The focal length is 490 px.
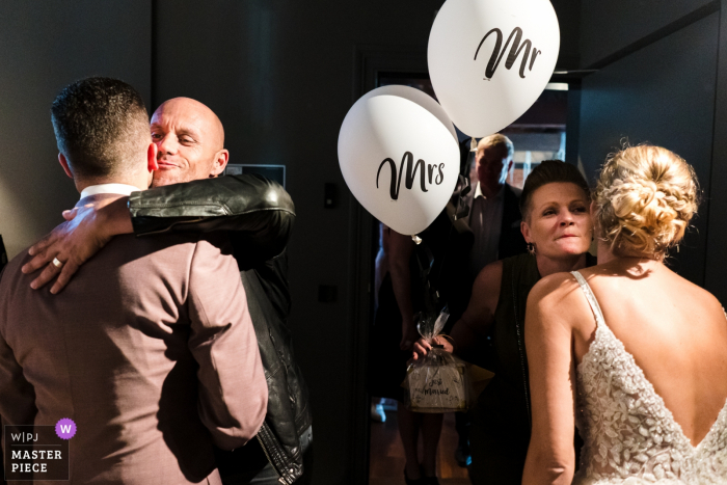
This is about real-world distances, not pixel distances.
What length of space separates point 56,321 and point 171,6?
2357mm

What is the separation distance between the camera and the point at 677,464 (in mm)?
1144

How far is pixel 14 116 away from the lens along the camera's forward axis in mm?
2578

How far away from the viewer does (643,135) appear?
234 cm

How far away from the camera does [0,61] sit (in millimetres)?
2539

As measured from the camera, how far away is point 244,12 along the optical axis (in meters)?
2.75

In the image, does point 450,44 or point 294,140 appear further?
point 294,140

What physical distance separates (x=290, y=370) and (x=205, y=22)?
219cm

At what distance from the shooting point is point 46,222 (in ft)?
8.73

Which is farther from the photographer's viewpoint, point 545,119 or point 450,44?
point 545,119

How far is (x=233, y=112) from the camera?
2775 mm

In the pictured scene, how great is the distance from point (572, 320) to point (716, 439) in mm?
459

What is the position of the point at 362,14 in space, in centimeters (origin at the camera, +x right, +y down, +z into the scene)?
(0, -129, 275)

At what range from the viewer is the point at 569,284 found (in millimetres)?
1178

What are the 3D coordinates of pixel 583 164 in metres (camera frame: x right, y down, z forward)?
(1.31, -0.46, 2.89)

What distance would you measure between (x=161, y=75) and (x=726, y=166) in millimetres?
2754

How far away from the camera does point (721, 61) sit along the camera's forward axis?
1825 mm

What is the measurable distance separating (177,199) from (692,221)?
2.10 metres

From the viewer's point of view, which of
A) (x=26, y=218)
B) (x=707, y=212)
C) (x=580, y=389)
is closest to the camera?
(x=580, y=389)

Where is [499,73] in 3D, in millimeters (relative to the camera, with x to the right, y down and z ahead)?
(433, -541, 1552)

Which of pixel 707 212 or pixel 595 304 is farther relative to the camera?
pixel 707 212

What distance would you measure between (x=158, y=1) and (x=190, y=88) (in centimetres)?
51

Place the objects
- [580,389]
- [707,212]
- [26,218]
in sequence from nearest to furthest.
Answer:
[580,389]
[707,212]
[26,218]
